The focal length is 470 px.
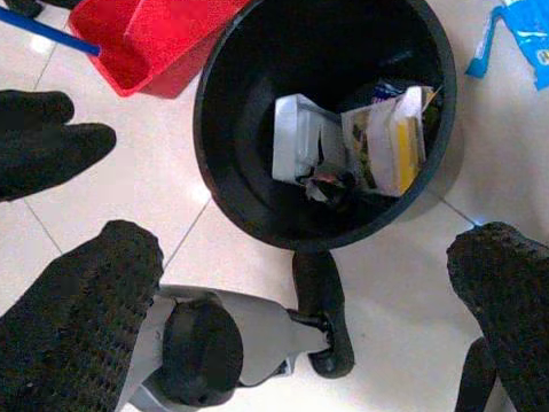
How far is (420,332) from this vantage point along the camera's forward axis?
1.944 feet

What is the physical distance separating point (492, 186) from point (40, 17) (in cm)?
101.3

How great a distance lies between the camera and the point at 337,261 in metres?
0.653

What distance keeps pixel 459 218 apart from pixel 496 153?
9.2 centimetres

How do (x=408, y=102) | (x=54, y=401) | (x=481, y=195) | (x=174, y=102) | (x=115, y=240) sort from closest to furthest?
(x=54, y=401)
(x=115, y=240)
(x=408, y=102)
(x=481, y=195)
(x=174, y=102)

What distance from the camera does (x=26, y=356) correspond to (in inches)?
2.41

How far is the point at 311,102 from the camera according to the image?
0.568 m

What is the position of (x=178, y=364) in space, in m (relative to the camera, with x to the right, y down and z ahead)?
(-0.069, 0.113, 0.331)

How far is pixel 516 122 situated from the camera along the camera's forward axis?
21.60 inches

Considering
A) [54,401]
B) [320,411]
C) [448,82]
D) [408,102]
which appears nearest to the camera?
[54,401]

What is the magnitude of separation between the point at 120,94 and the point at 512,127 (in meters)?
0.561

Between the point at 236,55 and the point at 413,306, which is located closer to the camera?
the point at 236,55

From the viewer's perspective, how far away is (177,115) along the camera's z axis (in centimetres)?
80.9

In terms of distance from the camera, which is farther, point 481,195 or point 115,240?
point 481,195

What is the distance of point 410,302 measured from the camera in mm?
600

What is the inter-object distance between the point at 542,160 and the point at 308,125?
277 mm

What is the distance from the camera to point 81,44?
28.35 inches

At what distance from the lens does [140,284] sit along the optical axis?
92mm

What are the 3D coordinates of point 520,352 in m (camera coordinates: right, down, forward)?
(0.043, 0.026, 0.080)

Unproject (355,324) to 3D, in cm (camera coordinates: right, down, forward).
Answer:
(11.1, 16.3, 63.6)

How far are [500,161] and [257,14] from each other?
33.8 cm

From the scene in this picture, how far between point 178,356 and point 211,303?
2.19 inches

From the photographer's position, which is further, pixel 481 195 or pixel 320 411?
pixel 320 411
